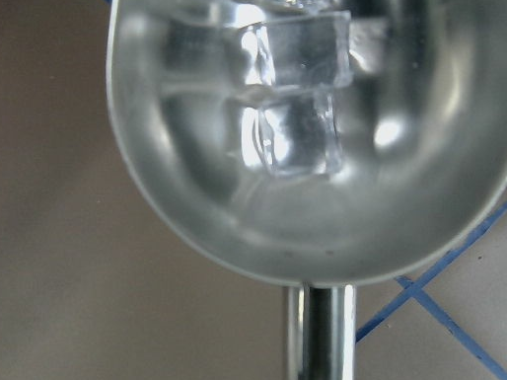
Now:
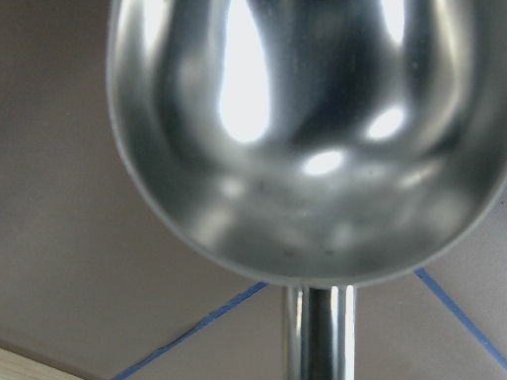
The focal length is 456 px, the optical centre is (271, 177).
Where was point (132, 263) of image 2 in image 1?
[165, 366]
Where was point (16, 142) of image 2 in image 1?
[45, 237]
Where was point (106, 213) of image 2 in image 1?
[136, 309]
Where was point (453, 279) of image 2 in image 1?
out of view
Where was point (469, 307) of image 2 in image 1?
out of view
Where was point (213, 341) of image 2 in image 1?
out of view
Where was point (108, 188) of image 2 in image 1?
[139, 279]
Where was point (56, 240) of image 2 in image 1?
[83, 345]
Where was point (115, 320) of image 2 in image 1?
out of view
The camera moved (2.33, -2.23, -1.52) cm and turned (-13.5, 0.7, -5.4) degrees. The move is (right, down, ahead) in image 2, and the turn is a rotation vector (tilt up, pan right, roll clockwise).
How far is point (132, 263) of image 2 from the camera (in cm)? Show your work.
In image 1: (165, 366)
Lens distortion: small
Corrected for the turn = (165, 366) rotated by (13.5, -0.7, 5.4) degrees = (154, 240)
Parallax in y = 240 - 263 = -23 px
Pixels from centre = 240 - 177 = 63 px
Depth = (focal length * move down - pixels from centre * move ahead) / parallax = (456 * (-2.23) - 63 * (-1.52)) / (-23) = (-1016.88 - (-95.76)) / (-23) = -921.12 / (-23) = 40.0 cm
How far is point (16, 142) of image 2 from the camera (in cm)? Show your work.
In image 1: (45, 237)
Lens distortion: small
Corrected for the turn = (45, 237) rotated by (13.5, -0.7, 5.4) degrees = (38, 107)
Parallax in y = 107 - 142 = -35 px
Pixels from centre = 107 - 177 = -70 px
Depth = (focal length * move down - pixels from centre * move ahead) / parallax = (456 * (-2.23) - (-70) * (-1.52)) / (-35) = (-1016.88 - 106.4) / (-35) = -1123.28 / (-35) = 32.1 cm
